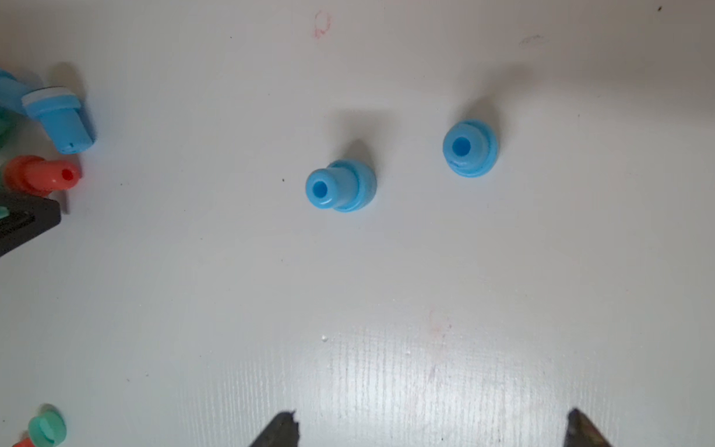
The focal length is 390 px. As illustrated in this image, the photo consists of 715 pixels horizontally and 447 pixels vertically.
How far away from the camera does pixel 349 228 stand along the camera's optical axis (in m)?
0.225

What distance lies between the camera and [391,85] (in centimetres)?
20.4

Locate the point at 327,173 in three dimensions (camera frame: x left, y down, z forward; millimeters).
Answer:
(12, -22, 187)

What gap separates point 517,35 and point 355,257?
0.450 ft

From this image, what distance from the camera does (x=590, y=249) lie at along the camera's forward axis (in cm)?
17.5

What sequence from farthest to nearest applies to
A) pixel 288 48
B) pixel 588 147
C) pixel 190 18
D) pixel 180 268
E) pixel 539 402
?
pixel 180 268 → pixel 190 18 → pixel 288 48 → pixel 539 402 → pixel 588 147

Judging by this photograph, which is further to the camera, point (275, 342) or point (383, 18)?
point (275, 342)

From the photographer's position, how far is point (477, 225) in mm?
196

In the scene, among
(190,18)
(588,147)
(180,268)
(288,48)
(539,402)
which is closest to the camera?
(588,147)

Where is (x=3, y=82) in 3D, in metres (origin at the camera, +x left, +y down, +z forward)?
(0.217, -0.083, 0.292)

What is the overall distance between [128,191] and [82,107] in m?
0.058

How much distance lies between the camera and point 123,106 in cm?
27.4

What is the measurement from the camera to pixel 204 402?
0.283 metres

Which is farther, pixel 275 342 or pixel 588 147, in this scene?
pixel 275 342

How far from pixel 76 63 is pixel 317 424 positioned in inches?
10.22

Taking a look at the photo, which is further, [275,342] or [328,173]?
[275,342]

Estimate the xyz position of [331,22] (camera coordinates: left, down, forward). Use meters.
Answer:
(0.012, -0.100, 0.213)

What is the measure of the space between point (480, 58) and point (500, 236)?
84 millimetres

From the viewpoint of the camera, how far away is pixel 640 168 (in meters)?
0.162

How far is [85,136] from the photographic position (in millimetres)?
284

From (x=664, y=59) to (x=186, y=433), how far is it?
34.8 centimetres

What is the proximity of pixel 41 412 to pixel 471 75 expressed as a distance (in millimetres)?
381

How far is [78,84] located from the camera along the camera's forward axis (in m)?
0.285
